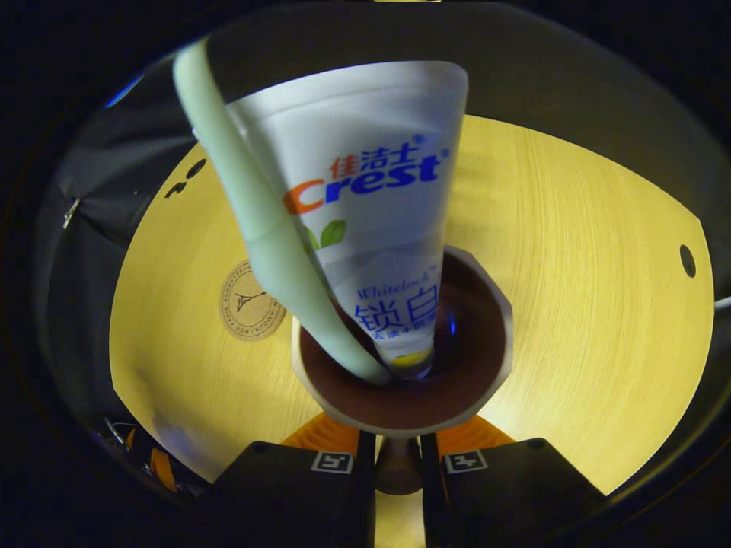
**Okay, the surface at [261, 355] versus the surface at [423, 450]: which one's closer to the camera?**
The surface at [423, 450]

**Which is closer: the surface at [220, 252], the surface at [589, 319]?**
The surface at [589, 319]

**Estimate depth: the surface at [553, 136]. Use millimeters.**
207 millimetres

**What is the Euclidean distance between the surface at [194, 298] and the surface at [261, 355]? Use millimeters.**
134 millimetres

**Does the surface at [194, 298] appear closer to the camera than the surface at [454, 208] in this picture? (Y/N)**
N

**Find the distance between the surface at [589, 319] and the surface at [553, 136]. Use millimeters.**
275 millimetres

